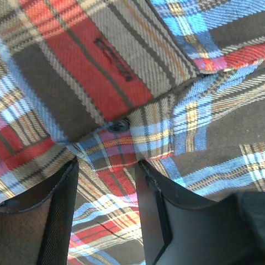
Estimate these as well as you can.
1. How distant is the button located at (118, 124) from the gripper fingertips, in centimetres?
Approx. 3.9 cm.
